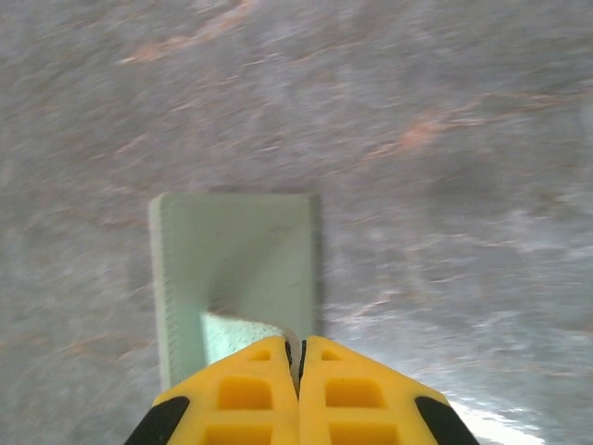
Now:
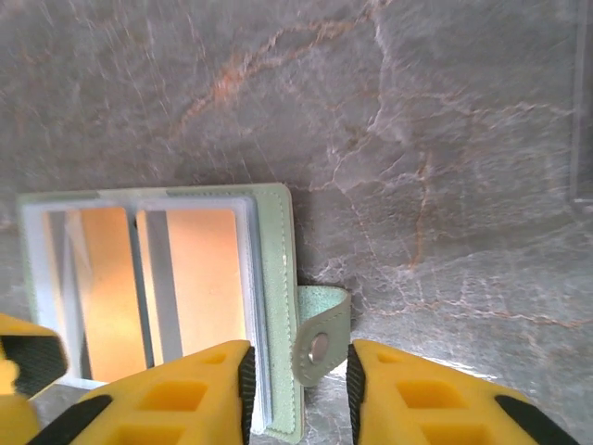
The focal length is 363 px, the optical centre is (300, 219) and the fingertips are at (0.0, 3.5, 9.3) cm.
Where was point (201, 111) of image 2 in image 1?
[386, 155]
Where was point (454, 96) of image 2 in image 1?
out of view
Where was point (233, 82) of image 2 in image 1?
[425, 133]
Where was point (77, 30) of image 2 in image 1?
[267, 63]
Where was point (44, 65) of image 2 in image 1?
[227, 89]
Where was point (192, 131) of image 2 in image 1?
[372, 171]
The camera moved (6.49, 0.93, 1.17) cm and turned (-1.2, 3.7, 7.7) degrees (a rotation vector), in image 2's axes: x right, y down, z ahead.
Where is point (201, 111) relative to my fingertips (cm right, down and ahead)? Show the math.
In image 1: (386, 155)
Lens distortion: small
With the camera's turn undone = (386, 155) rotated by (1.2, -3.7, -7.7) degrees = (352, 139)
Shift in x = 352 − 201 = 151 px
Pixels from centre = 352 − 300 = 52 px
Depth = (focal length × move right − pixels from centre × move ahead) / shift = (363 × 6.49 − 52 × 1.17) / 151 = (2355.87 − 60.84) / 151 = 2295.03 / 151 = 15.2 cm
Right of the camera = (x − centre x) × depth / focal length = (201 − 300) × 15.2 / 363 = -4.1 cm
Down from the camera = (y − centre y) × depth / focal length = (111 − 219) × 15.2 / 363 = -4.5 cm
Offset = (right, down, depth) − fingertips = (-4.1, -4.5, 15.2) − (0.0, 3.5, 9.3) = (-4.1, -8.0, 5.9) cm
Would the fingertips close on that exact spot? no
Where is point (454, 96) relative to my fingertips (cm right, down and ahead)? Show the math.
In image 1: out of view, so can't triangulate
Estimated depth ≈ 12.1 cm
Right of the camera = (x − centre x) × depth / focal length = (454 − 300) × 12.1 / 363 = 5.1 cm
Down from the camera = (y − centre y) × depth / focal length = (96 − 219) × 12.1 / 363 = -4.1 cm
Offset = (right, down, depth) − fingertips = (5.1, -4.1, 12.1) − (0.0, 3.5, 9.3) = (5.1, -7.6, 2.8) cm
Would the fingertips close on that exact spot? no
